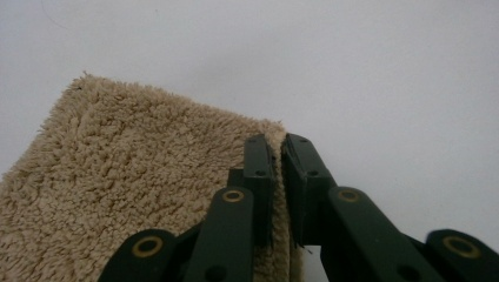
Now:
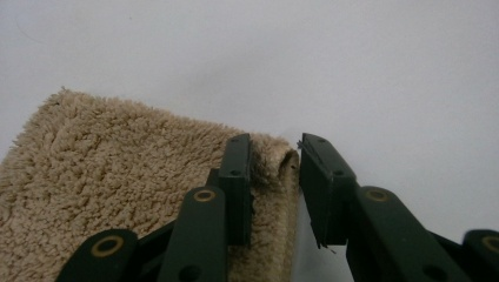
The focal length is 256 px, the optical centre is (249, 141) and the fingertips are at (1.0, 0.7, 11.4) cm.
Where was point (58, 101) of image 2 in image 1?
[80, 86]
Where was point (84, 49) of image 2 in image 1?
[108, 37]
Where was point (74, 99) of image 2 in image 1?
[96, 83]
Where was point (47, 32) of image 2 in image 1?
[73, 18]
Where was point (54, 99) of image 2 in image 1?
[76, 83]
